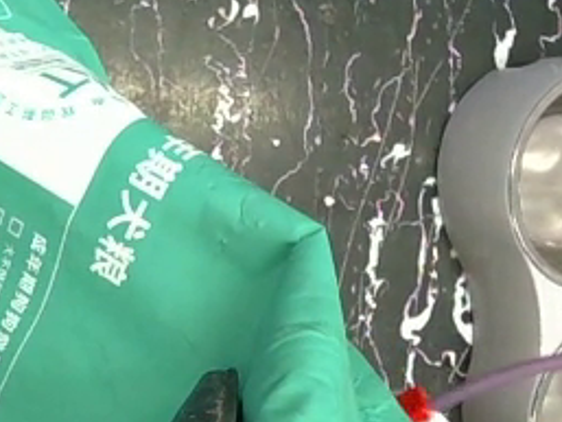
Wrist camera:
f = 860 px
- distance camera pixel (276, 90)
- About 50.1 cm from the camera.
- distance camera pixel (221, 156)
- About 49.0 cm from the camera.
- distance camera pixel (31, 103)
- About 19.0 cm from the camera.
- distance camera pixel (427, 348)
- About 55.6 cm from the camera.
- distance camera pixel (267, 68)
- About 49.8 cm from the camera.
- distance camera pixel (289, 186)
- About 50.8 cm from the camera.
